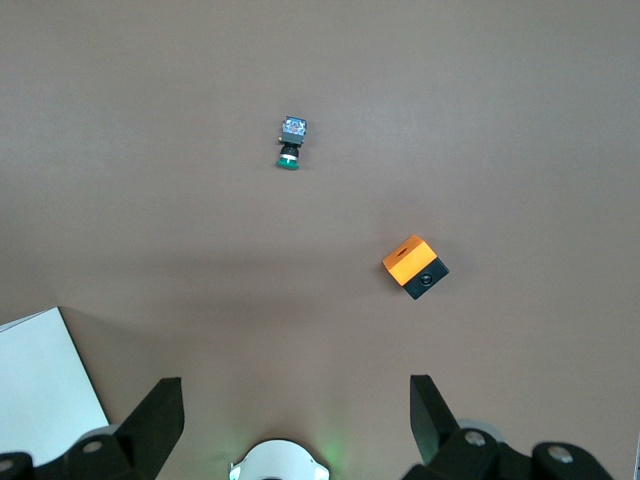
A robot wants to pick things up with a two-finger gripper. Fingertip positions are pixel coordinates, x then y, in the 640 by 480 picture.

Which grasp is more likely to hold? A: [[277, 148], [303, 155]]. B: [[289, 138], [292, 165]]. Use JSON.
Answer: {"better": "A", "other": "too_narrow"}

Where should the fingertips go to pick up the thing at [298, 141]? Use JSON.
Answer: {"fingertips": [[275, 139], [308, 147]]}

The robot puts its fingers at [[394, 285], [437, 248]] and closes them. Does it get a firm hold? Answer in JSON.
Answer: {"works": true}

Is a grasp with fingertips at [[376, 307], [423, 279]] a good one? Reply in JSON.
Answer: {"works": false, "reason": "finger_hits_object"}

